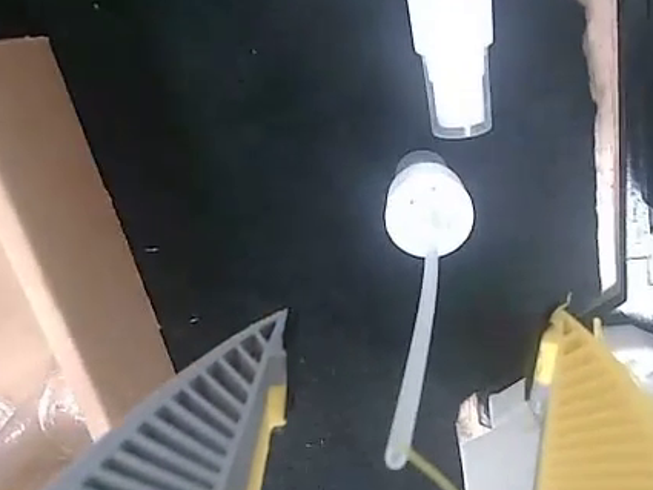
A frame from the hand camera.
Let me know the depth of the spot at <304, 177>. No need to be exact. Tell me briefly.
Looking through the camera, the spot at <304, 177> is about 23 cm away.
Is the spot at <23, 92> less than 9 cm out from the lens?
No.
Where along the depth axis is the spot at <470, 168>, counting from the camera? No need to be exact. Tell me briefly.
The depth of the spot at <470, 168> is 22 cm.
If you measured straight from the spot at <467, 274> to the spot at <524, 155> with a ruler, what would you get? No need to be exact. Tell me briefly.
As the crow flies, the spot at <467, 274> to the spot at <524, 155> is 4 cm.
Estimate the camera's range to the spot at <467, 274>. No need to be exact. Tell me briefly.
The estimated depth of the spot at <467, 274> from the camera is 24 cm.
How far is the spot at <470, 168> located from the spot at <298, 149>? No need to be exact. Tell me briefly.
Taking depth into account, the spot at <470, 168> and the spot at <298, 149> are 6 cm apart.
